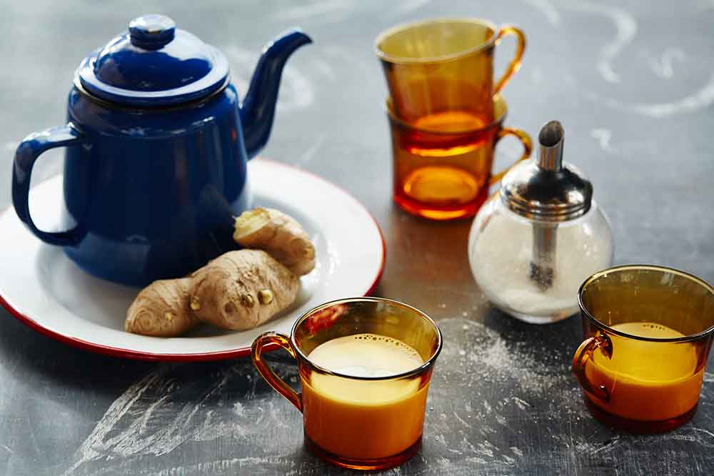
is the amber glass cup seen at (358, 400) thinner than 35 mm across no
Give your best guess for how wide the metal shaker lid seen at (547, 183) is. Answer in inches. approx. 2.2 in
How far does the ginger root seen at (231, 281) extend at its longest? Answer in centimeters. approx. 12.6 cm
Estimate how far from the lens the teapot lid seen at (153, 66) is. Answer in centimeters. approx. 91.9 cm
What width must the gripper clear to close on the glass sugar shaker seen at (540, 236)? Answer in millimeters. approx. 89 mm
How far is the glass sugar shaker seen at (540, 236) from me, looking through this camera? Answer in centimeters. approx. 91.7 cm
